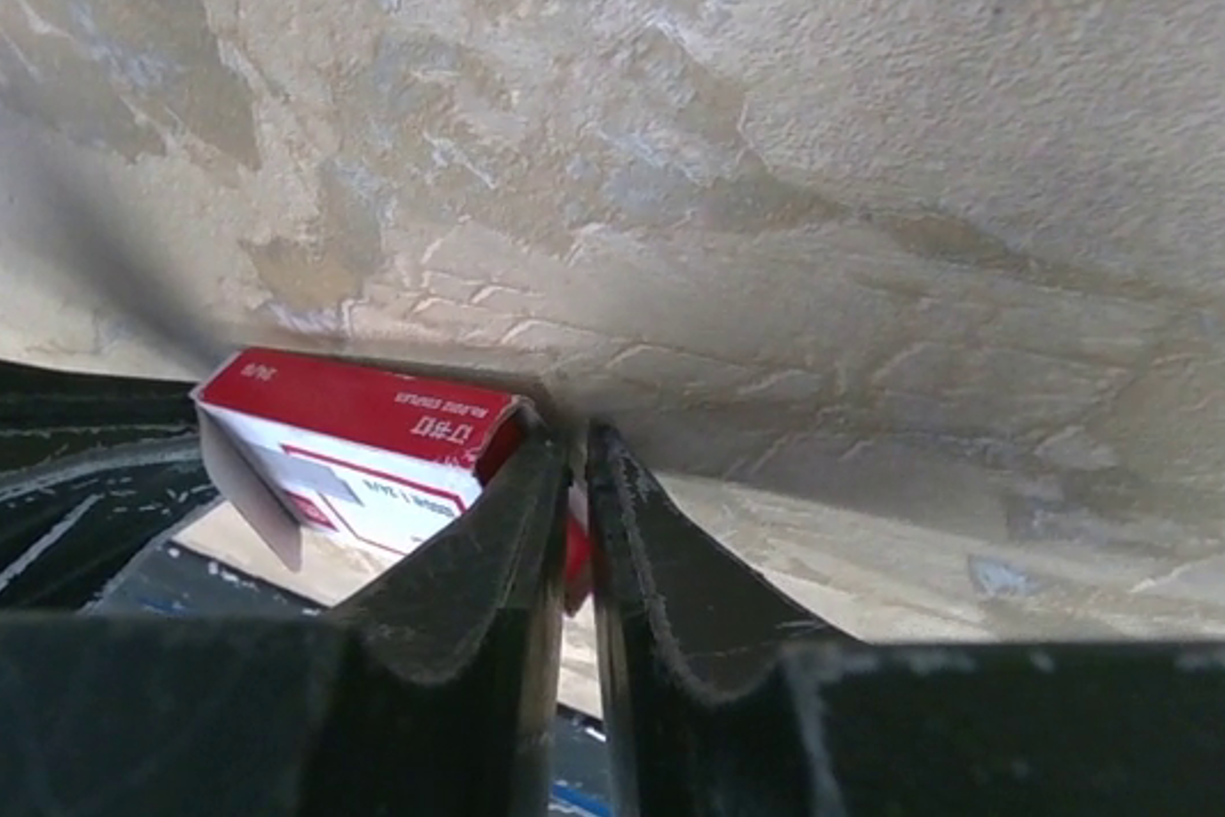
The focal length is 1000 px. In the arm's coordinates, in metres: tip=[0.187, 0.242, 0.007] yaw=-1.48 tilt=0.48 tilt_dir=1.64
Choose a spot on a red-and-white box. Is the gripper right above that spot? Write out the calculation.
Red-and-white box: pixel (377, 448)
Going straight down, the gripper lands at: (593, 460)
Gap right in the image ≈ -0.027 m
Gap up in the image ≈ 0.005 m
Image right, in the arm's axes = (cos(yaw), sin(yaw)) = (cos(-1.48), sin(-1.48)) = (0.091, -0.996)
Image up, in the arm's axes = (-sin(yaw), cos(yaw)) = (0.996, 0.091)
Move = gap right × image right + gap up × image up = -0.027 × (0.091, -0.996) + 0.005 × (0.996, 0.091) = (0.003, 0.027) m
Goal = tip + move = (0.187, 0.242) + (0.003, 0.027) = (0.190, 0.269) m
Length of the move = √(0.003² + 0.027²) = 0.027 m
Lined up (within 0.02 m)? 0.027 ≥ 0.02, so no
